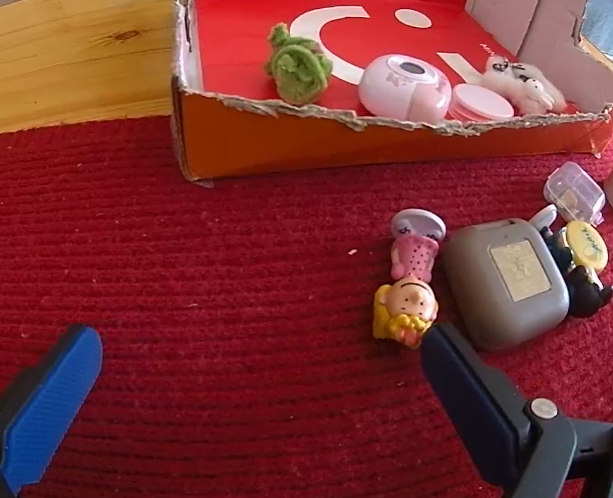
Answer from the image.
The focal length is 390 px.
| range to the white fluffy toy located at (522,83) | 0.20 metres |
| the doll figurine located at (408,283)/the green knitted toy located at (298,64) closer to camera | the doll figurine |
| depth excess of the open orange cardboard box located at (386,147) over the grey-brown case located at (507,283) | 0.02 metres |
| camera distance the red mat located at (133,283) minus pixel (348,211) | -0.03 metres |
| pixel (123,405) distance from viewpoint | 0.10 metres |
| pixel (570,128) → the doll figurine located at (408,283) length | 0.13 metres |
